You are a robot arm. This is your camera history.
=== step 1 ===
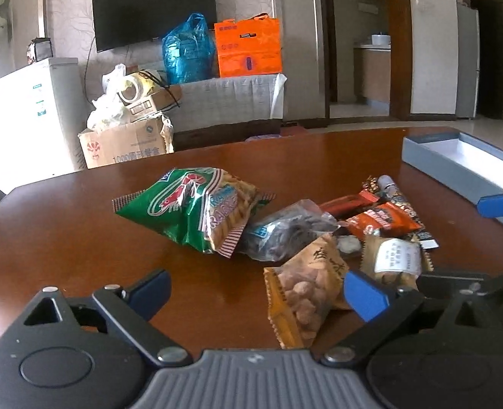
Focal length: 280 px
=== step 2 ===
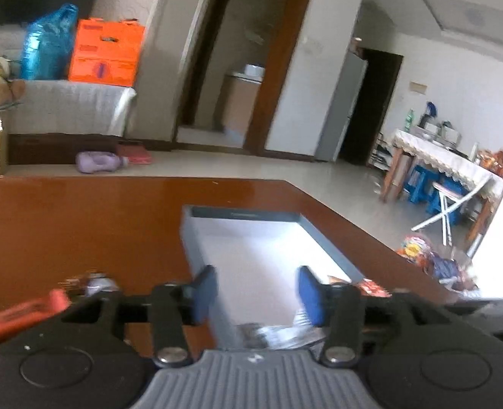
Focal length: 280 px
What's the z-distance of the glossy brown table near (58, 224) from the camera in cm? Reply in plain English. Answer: Its depth is about 29.4 cm.
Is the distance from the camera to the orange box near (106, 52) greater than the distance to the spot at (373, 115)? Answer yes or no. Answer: No
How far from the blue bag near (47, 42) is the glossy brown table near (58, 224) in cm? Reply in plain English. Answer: ~155.8 cm
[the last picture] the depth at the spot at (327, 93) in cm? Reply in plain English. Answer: Around 308.1 cm.
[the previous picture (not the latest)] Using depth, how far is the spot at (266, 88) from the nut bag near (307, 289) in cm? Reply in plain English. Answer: Just about 177.9 cm.
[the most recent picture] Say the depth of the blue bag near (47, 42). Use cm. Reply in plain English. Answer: About 109.3 cm.
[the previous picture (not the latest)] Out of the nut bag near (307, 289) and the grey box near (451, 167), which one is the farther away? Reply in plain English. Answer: I think the grey box.
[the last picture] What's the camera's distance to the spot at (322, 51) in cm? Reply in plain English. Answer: It's roughly 274.0 cm from the lens.
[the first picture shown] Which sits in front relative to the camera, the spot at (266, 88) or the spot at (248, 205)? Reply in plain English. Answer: The spot at (248, 205) is closest.
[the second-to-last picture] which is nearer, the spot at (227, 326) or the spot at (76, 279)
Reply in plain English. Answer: The spot at (227, 326) is closer to the camera.
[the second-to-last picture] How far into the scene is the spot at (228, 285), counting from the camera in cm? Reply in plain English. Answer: About 24.1 cm.
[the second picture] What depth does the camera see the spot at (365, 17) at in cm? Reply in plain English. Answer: Estimated at 401.7 cm.
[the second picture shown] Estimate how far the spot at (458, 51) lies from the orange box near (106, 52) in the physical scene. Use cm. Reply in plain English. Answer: 471.9 cm or so.
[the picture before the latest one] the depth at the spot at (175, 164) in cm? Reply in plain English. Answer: I'd estimate 50.8 cm.
